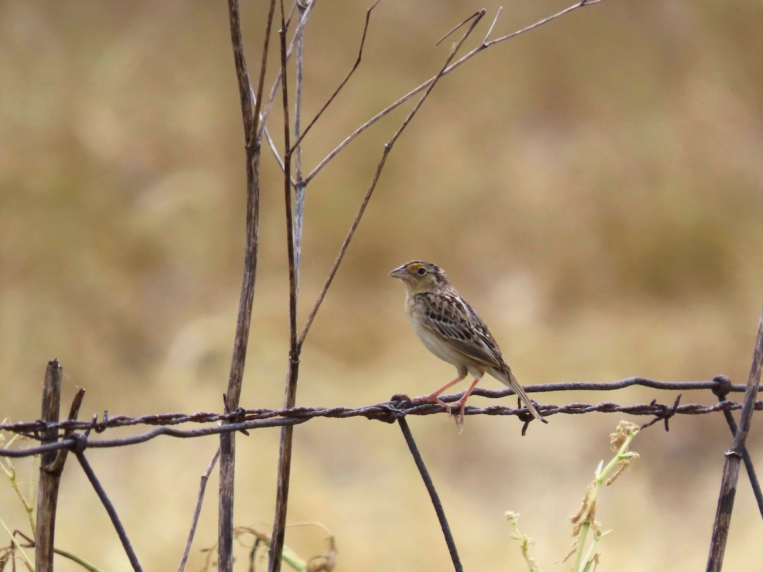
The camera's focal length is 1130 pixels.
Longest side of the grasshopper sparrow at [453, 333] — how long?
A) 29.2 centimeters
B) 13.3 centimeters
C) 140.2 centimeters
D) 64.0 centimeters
B
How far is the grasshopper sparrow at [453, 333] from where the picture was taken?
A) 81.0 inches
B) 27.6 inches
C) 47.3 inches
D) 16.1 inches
B
